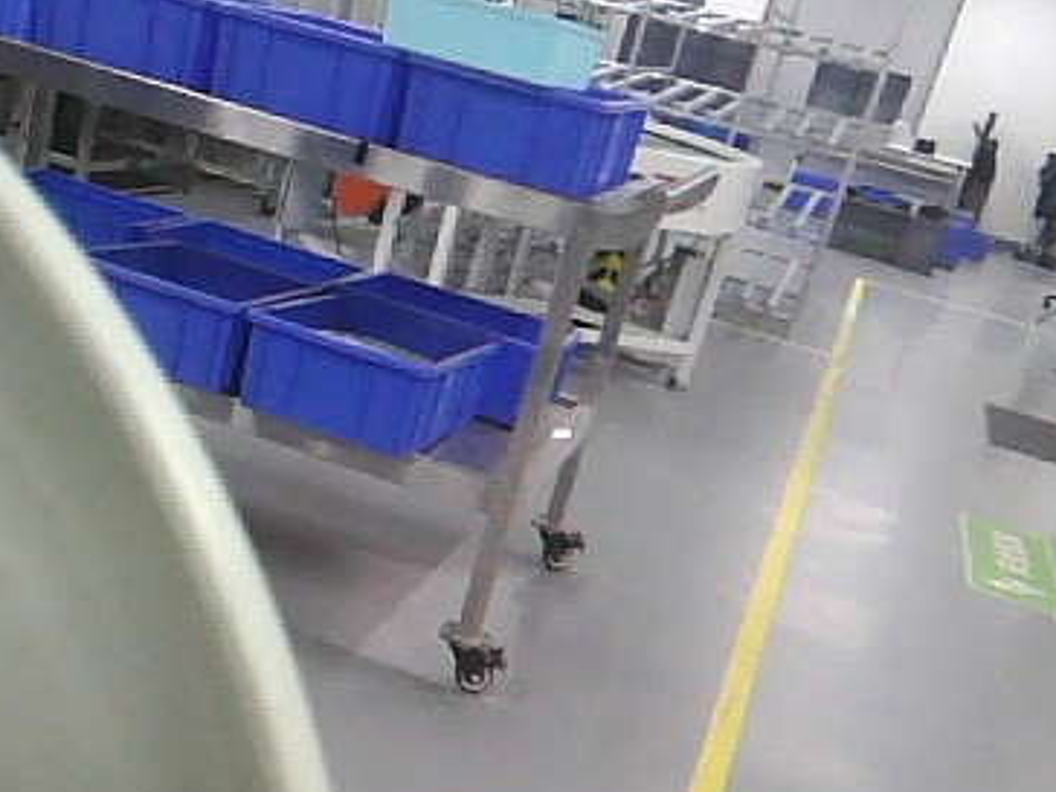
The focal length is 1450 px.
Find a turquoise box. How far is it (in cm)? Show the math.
Location: (491, 27)
Edges: (387, 10), (596, 62)
Size in the image = √((596 − 387)² + (62 − 10)²) = 215 px
Actual size ≈ 31.6 cm
Depth = focal length × actual size ÷ size in the image = 1450 × 31.6 ÷ 215 = 213.1 cm
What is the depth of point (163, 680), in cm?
12.2
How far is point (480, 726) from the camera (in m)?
2.306
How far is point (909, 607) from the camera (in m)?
3.226
